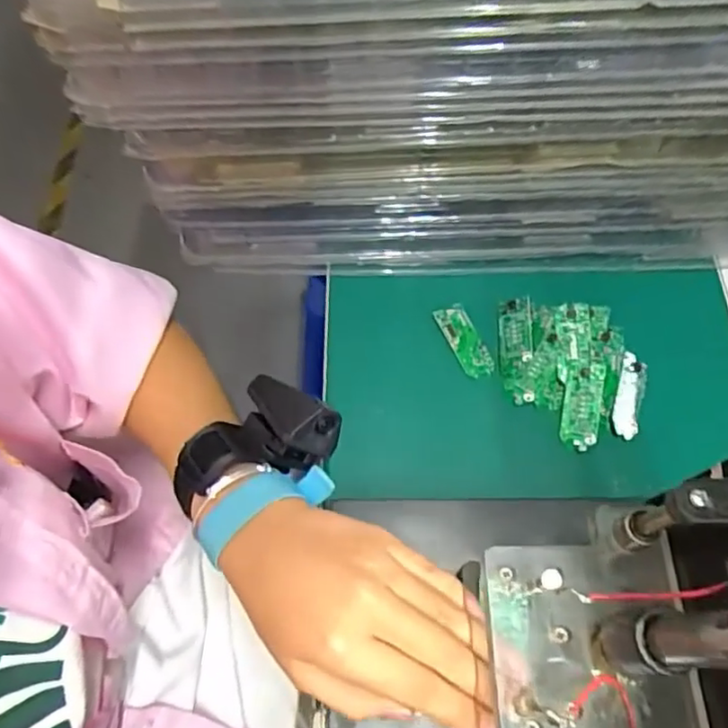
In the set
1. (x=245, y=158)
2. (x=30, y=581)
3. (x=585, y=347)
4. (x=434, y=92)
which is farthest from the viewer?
(x=585, y=347)

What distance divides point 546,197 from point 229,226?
0.219 meters

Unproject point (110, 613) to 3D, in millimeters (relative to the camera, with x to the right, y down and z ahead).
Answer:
(-134, 131, 321)

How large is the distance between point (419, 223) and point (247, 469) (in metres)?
0.214

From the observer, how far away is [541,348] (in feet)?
1.391

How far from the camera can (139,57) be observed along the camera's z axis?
32.1 centimetres

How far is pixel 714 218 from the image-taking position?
0.433m

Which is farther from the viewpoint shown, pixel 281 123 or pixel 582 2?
pixel 281 123

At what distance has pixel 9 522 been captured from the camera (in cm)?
28.1

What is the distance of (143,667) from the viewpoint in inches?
16.71

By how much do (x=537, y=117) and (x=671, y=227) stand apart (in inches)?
6.08

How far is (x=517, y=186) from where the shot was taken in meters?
0.401

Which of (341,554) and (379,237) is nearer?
(341,554)

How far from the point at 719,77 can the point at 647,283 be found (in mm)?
168

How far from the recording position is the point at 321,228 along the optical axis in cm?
43.1

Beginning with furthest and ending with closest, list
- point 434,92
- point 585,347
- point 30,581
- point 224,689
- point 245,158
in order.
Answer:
point 224,689, point 585,347, point 245,158, point 434,92, point 30,581

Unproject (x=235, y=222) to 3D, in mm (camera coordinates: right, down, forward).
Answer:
(-90, -99, 426)

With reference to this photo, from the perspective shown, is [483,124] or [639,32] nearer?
[639,32]

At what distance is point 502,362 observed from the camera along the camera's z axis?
1.406 ft

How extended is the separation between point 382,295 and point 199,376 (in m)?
0.156

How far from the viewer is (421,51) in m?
0.316

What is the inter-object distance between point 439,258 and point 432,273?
1.5cm

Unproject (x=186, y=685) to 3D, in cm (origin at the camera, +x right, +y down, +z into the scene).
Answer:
(-12.8, 23.1, 43.9)
